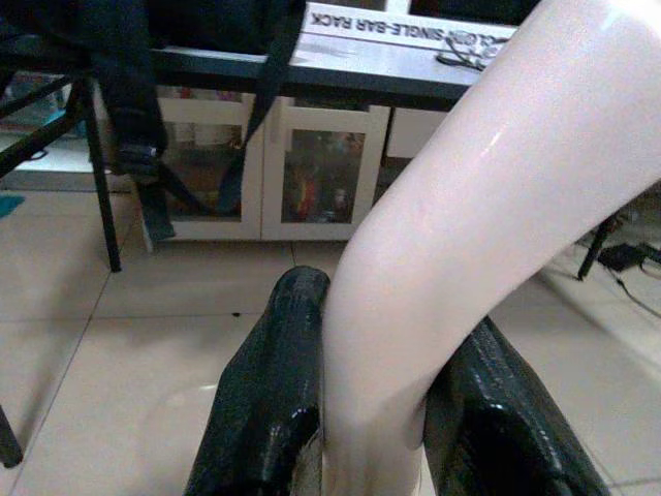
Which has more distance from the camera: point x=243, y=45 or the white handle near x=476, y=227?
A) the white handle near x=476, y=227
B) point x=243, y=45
B
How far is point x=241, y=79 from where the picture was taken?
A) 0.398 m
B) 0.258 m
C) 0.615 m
A
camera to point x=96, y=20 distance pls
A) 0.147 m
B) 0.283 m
B
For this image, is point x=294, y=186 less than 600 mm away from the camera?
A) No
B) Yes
A
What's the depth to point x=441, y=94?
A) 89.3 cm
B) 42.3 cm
B
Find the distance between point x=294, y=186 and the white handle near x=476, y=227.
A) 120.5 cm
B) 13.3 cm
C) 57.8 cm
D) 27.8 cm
A
